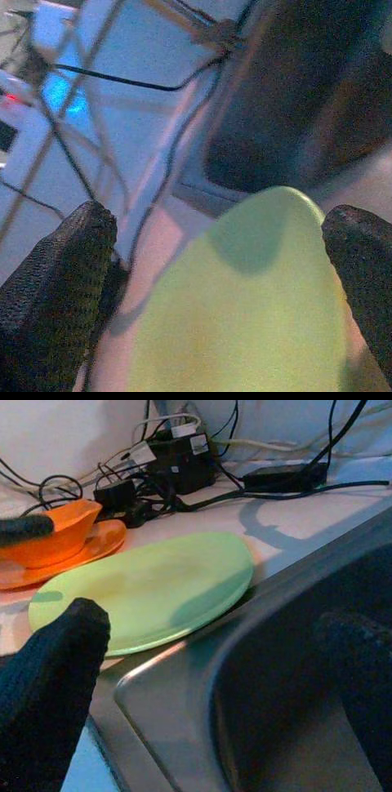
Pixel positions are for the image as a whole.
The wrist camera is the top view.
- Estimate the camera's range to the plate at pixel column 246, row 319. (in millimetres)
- 200 millimeters
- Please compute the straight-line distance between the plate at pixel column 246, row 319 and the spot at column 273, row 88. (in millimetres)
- 393 millimeters
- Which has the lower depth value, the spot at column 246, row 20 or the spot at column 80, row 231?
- the spot at column 80, row 231
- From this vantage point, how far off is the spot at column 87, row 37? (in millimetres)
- 487 millimeters
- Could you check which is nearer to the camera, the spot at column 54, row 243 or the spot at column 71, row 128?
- the spot at column 54, row 243
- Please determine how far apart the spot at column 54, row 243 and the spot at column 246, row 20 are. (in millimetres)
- 585 millimeters
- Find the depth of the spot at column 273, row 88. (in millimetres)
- 501 millimeters
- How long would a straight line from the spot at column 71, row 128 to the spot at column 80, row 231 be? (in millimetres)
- 463 millimeters
